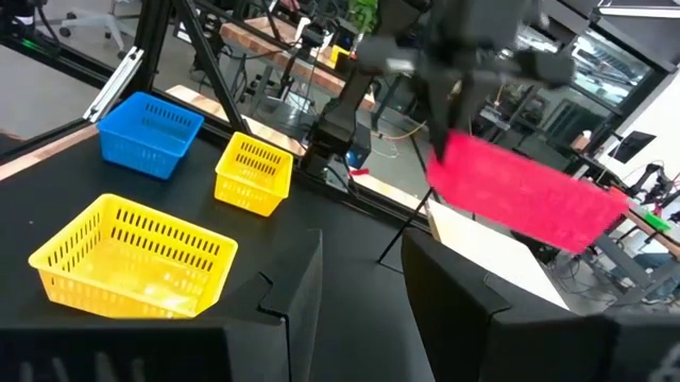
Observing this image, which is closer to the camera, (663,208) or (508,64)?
(508,64)

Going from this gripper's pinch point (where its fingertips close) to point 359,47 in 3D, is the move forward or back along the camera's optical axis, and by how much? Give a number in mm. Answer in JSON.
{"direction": "forward", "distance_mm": 173}

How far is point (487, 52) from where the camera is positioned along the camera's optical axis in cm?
27.5

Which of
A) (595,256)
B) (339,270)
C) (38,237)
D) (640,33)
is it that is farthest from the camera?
(640,33)

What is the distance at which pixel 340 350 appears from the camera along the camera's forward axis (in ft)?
1.37

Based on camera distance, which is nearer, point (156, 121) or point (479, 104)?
point (479, 104)

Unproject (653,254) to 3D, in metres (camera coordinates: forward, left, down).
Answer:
(2.711, -2.491, 0.509)

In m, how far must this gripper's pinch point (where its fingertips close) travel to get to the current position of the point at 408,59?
0.22

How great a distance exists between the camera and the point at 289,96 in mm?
2864

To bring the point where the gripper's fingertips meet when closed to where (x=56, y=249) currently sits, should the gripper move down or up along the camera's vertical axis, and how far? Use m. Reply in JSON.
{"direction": "down", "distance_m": 0.035}

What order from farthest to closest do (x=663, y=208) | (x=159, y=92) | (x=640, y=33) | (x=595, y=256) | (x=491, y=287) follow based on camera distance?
(x=640, y=33) > (x=595, y=256) > (x=663, y=208) > (x=159, y=92) > (x=491, y=287)

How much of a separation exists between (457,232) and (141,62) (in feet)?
1.96

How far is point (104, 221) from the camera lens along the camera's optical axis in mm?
375

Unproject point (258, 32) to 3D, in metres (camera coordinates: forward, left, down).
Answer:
(1.656, 0.380, -0.755)

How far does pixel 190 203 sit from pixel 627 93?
515.5cm

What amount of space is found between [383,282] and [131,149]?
42.3 cm

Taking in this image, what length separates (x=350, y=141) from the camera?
67.6 centimetres

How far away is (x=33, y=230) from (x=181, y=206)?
16.4 centimetres

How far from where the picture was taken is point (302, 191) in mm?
677

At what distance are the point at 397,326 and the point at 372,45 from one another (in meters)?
0.39

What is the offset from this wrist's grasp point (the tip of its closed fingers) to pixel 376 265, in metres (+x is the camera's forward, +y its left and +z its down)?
(0.483, -0.055, 0.111)

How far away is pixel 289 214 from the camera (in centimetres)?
59.4

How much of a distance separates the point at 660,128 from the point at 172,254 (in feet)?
15.30

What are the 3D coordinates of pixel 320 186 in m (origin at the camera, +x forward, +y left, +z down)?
(0.708, 0.036, -0.007)

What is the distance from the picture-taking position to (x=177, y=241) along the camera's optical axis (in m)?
0.40

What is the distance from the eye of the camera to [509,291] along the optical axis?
6.9 centimetres

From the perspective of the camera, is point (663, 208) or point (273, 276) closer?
point (273, 276)
